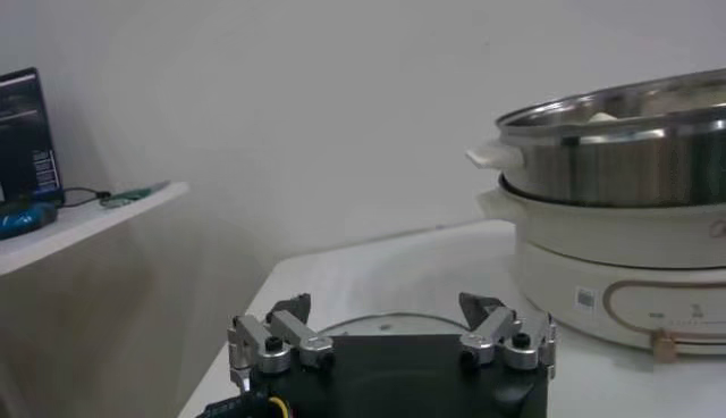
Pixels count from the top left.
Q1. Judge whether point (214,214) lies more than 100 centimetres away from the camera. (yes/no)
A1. no

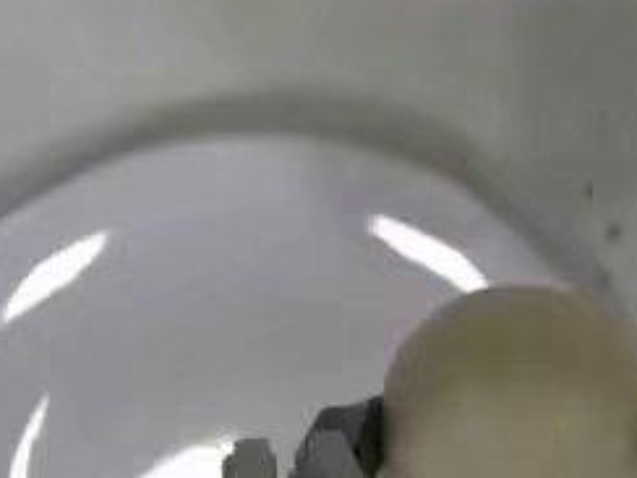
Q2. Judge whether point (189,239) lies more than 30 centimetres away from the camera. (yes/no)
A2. yes

